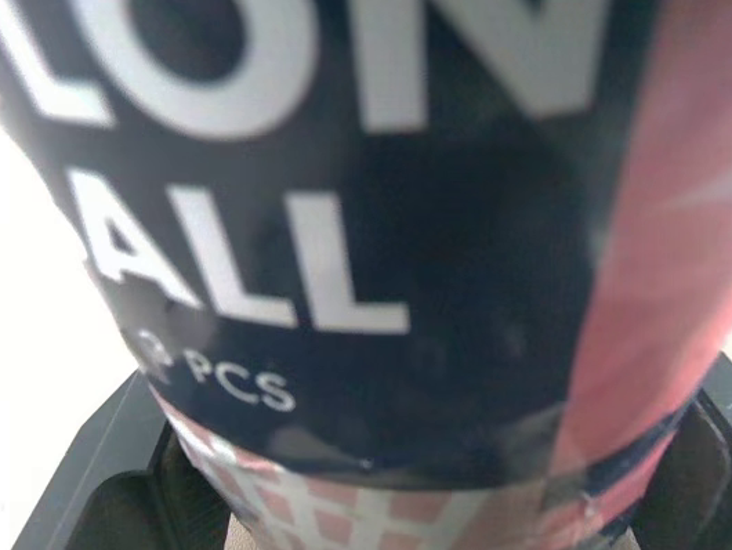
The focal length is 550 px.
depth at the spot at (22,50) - 3.9cm
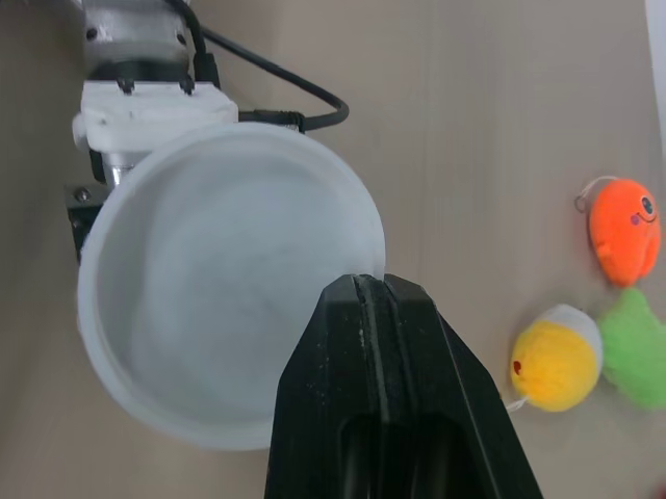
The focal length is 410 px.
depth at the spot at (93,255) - 7.8cm
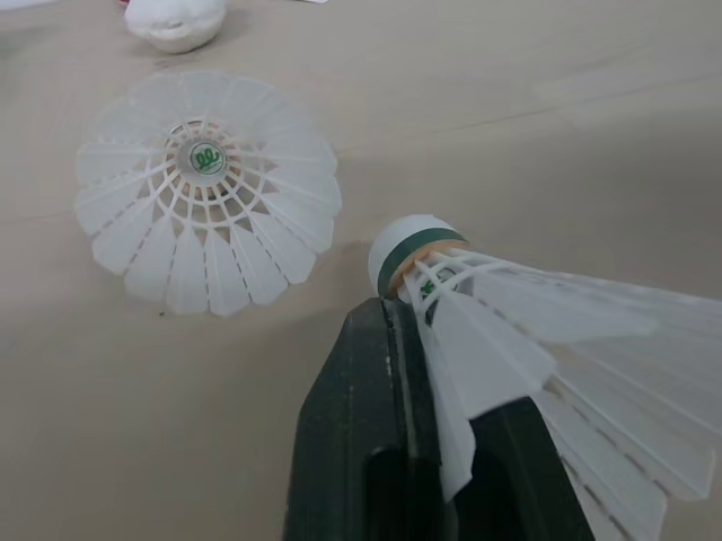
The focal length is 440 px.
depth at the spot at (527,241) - 12.1cm
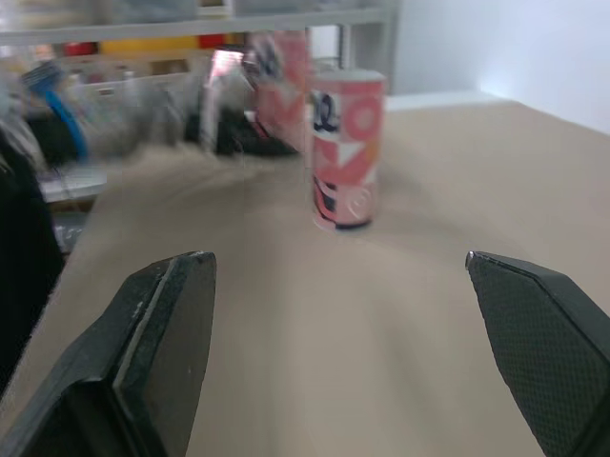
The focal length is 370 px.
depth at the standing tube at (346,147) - 34.2cm
